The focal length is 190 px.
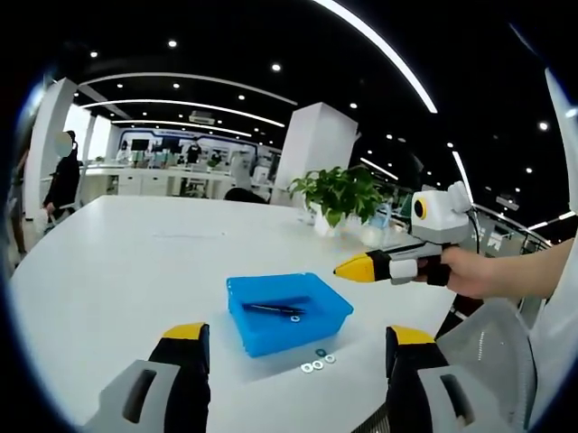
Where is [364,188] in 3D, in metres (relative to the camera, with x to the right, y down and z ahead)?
(0.266, -0.193, 0.734)

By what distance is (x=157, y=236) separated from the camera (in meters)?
0.430

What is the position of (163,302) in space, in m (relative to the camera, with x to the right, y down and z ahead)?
(-0.221, 0.109, 0.236)

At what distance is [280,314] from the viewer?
30.0 cm

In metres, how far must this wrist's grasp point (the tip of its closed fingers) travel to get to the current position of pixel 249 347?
0.137

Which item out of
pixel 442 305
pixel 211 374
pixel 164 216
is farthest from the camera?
pixel 164 216

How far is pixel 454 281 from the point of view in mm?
185

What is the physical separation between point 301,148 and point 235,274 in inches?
123.86

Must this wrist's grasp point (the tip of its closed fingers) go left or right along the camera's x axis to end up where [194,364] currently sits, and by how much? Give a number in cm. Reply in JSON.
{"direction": "left", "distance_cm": 4.9}

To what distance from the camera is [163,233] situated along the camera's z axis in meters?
0.458

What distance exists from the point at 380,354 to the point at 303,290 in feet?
0.622

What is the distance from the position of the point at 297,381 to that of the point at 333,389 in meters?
0.047

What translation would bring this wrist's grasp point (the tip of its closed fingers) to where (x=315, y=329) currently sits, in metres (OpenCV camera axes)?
(0.019, 0.076, 0.130)

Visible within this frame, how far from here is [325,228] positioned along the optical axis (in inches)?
32.76

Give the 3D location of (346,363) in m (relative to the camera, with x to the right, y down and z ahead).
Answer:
(0.067, 0.184, 0.221)

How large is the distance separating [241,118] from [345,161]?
3.253 m

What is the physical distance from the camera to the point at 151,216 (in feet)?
1.778

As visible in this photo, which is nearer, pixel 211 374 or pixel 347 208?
pixel 211 374

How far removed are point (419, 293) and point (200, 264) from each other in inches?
23.92

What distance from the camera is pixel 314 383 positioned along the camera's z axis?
0.183m

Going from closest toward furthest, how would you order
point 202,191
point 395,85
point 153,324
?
point 153,324 → point 395,85 → point 202,191

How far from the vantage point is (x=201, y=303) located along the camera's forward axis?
0.271 m

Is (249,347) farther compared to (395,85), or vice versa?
(395,85)

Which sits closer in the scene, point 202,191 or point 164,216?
point 164,216

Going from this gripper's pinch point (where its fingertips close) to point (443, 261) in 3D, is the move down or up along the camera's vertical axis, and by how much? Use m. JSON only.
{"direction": "up", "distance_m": 0.027}

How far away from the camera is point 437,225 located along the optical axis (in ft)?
0.580

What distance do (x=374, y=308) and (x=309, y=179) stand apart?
0.635m
